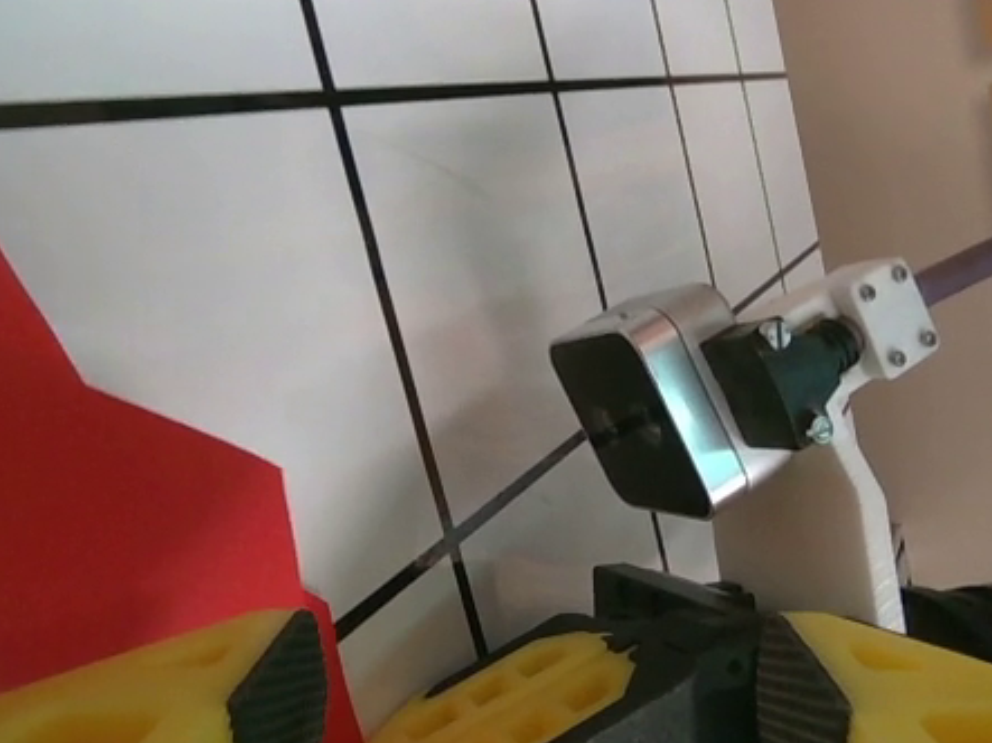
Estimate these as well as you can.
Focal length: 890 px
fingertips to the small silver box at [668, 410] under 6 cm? Nope.
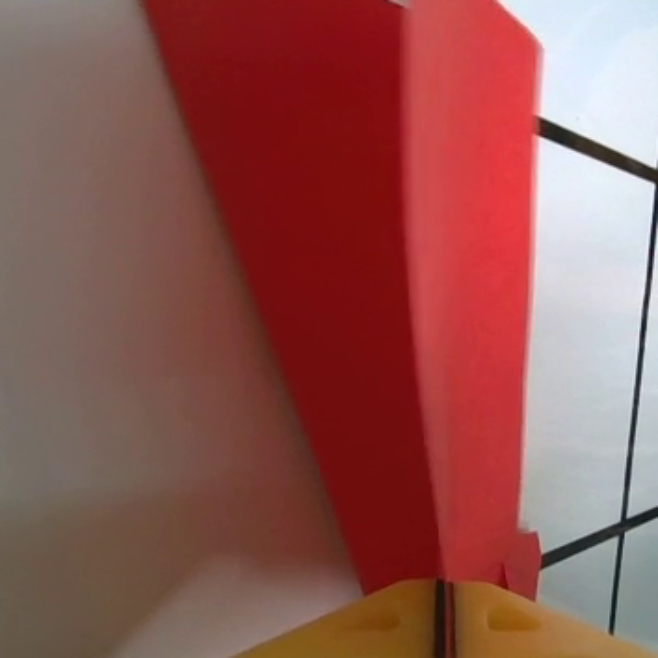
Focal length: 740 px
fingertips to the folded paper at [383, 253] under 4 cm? Nope.
